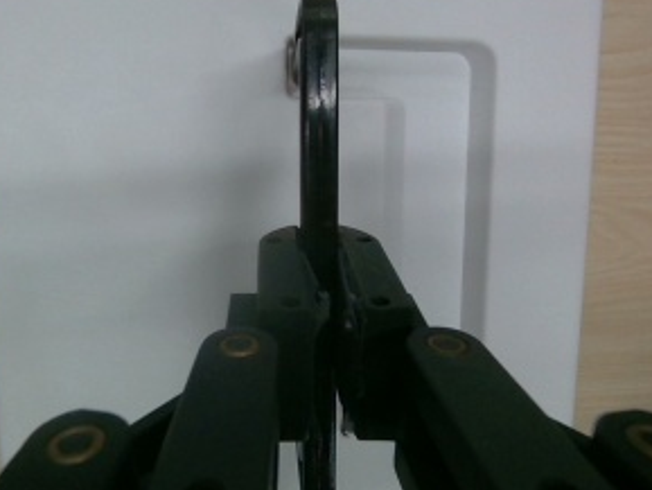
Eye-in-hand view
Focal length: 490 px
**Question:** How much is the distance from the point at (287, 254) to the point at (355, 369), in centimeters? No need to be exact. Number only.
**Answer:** 3

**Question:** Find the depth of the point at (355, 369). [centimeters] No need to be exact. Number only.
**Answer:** 8

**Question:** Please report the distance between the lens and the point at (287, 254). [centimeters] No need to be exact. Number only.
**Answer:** 10

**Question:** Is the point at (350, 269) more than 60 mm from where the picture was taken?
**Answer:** Yes.

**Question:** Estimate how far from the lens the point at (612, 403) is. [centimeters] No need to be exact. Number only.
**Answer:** 35

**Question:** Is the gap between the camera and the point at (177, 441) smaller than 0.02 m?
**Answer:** No.

